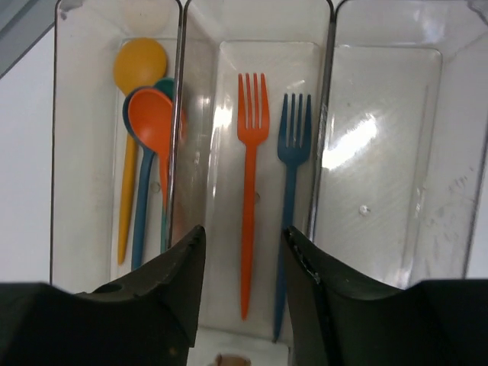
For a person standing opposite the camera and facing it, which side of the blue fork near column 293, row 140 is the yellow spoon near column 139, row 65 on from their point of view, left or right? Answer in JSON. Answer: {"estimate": "right"}
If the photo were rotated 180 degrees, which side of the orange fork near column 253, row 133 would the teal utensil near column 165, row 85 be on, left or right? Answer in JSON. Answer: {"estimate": "right"}
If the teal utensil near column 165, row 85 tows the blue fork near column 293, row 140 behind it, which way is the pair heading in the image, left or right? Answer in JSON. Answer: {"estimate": "left"}
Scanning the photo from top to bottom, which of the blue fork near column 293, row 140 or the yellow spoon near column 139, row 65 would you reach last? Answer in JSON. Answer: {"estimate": "the blue fork"}
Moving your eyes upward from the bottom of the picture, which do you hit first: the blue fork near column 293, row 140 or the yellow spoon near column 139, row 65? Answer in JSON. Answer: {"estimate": "the blue fork"}
